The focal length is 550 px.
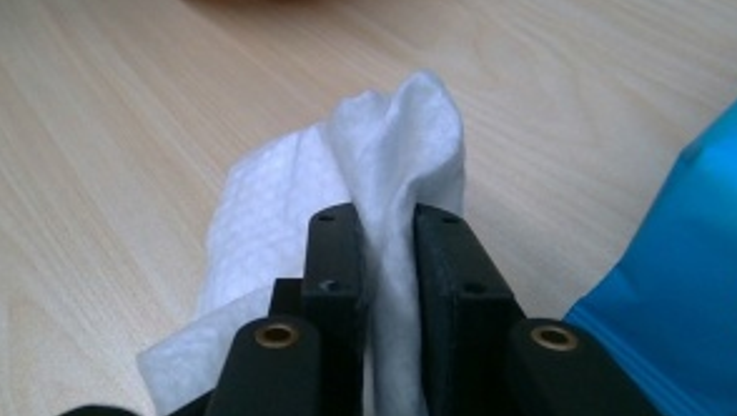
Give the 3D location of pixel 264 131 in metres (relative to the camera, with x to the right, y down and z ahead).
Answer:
(-0.036, -0.027, 0.187)

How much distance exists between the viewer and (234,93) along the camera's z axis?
200mm

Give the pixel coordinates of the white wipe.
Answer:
(349, 171)

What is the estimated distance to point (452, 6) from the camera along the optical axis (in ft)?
0.689

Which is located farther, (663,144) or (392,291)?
(663,144)

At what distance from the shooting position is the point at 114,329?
0.500 ft

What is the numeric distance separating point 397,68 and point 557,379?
15.3 cm

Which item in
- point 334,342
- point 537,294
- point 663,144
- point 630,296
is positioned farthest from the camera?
point 663,144

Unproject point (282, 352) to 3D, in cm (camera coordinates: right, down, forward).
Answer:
(-1.0, 1.7, 6.3)

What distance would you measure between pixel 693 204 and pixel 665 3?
0.446ft

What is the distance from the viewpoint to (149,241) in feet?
0.551

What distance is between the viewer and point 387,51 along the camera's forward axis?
0.659 ft

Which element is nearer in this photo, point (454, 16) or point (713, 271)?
point (713, 271)

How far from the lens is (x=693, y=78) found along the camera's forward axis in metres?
0.176

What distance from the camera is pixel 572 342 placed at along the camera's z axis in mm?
66

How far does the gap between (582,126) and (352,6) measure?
0.336ft

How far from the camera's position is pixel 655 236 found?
98 millimetres

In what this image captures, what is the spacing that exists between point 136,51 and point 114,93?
25mm
